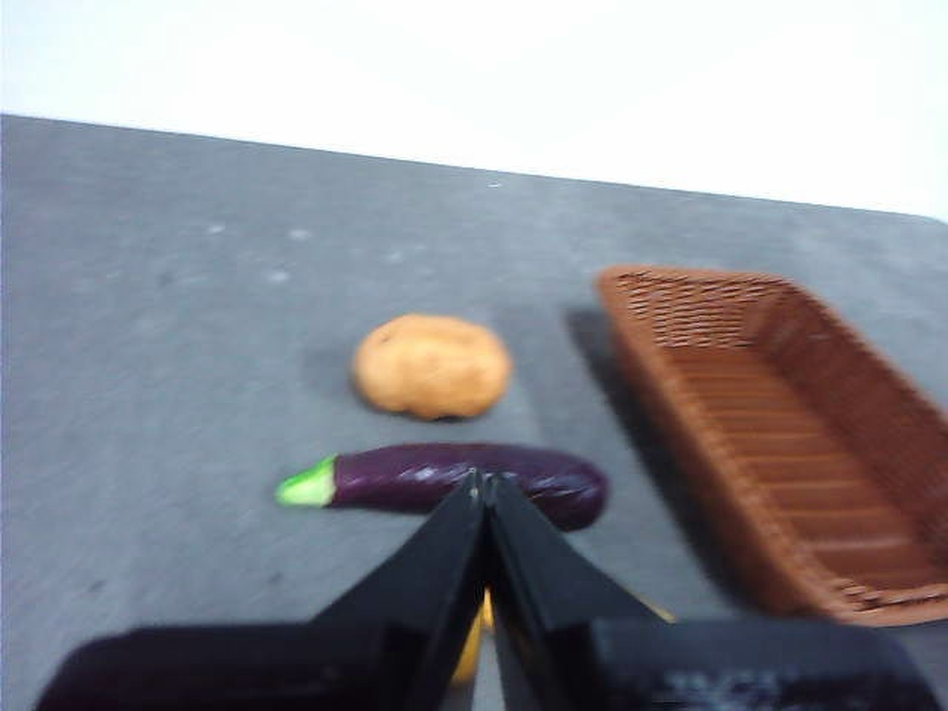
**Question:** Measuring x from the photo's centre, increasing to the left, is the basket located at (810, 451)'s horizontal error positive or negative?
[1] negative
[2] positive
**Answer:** 1

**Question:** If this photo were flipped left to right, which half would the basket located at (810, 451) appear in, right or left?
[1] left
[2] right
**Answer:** 1

